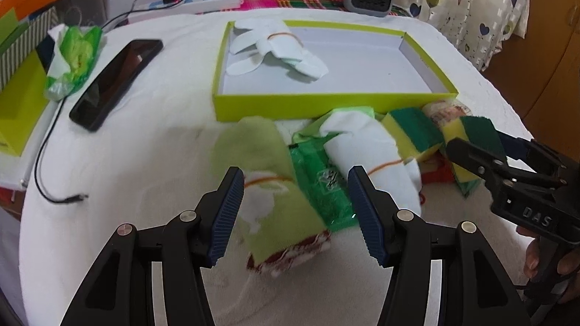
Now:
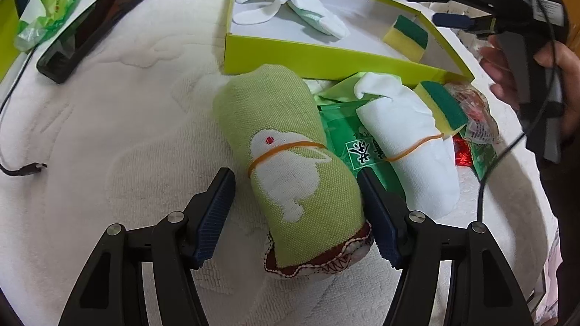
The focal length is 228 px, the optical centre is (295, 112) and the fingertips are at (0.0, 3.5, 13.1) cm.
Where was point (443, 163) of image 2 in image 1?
[400, 185]
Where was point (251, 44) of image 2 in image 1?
[234, 100]
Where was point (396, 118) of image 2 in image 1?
[355, 150]
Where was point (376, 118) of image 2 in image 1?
[337, 152]
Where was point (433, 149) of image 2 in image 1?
[388, 175]
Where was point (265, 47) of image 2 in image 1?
[247, 101]
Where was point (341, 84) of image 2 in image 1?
[317, 121]
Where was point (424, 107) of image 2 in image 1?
[386, 136]
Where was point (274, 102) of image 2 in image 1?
[249, 149]
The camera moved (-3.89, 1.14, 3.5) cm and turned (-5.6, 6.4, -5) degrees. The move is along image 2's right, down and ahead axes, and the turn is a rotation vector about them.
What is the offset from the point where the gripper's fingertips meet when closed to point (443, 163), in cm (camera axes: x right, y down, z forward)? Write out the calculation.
Match in image 1: (400, 185)
Lens distortion: too large to triangulate
Depth by eye ≈ 11.3 cm
Right of the camera ≈ 8.9 cm
Down from the camera ≈ 3.0 cm
From the fingertips = (right, down, depth) - fingertips = (8.9, 3.0, 11.3) - (0.0, 3.5, 13.1) = (8.9, -0.5, -1.8) cm
Between the fingers? no
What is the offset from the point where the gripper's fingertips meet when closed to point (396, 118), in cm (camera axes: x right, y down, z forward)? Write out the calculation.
Match in image 1: (355, 150)
Lens distortion: too large to triangulate
Depth by eye ≈ 12.4 cm
Right of the camera ≈ 5.9 cm
Down from the camera ≈ 0.4 cm
From the fingertips = (right, down, depth) - fingertips = (5.9, 0.4, 12.4) - (0.0, 3.5, 13.1) = (5.9, -3.1, -0.7) cm
Between the fingers? no
